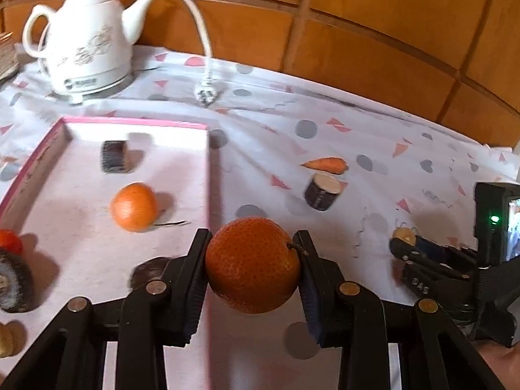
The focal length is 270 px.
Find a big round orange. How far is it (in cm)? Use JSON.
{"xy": [253, 264], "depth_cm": 8.9}
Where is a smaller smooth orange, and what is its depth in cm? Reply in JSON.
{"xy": [134, 207], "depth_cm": 18.9}
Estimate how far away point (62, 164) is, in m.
0.246
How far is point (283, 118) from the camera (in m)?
0.385
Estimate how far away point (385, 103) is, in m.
0.517
